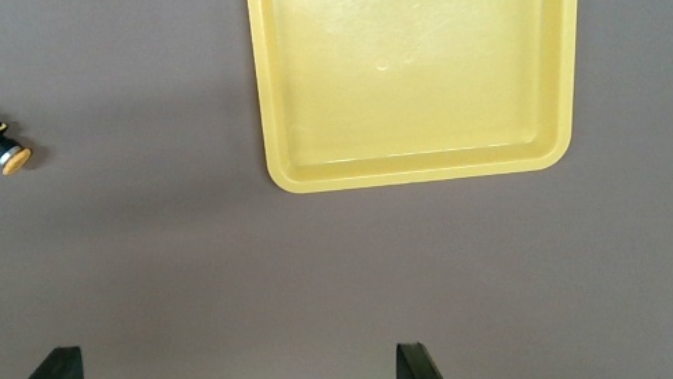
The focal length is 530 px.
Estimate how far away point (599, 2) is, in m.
0.56
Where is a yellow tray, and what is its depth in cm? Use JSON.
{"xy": [414, 48], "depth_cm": 57.6}
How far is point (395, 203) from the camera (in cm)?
62.6
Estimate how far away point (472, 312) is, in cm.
66.6
